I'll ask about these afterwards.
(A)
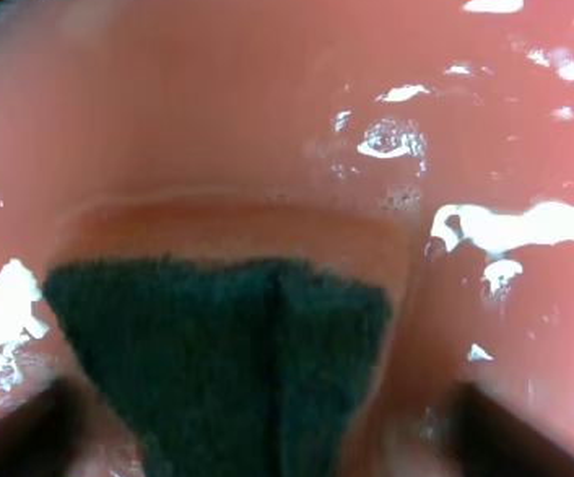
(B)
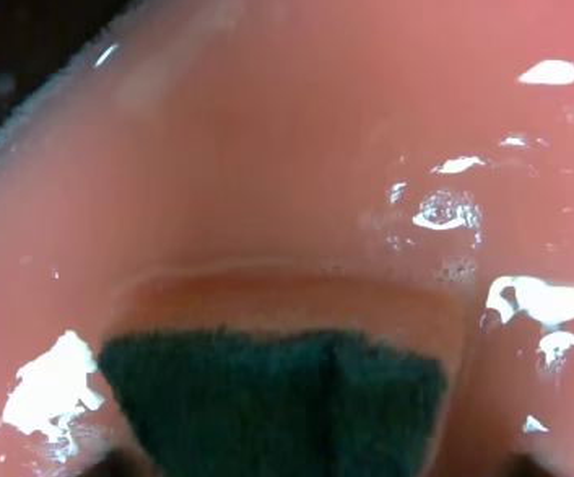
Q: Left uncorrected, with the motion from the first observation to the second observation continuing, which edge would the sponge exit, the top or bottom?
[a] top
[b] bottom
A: [b]
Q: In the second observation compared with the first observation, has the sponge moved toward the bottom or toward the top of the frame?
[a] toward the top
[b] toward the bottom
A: [b]
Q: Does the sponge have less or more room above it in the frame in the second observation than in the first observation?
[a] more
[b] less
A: [a]
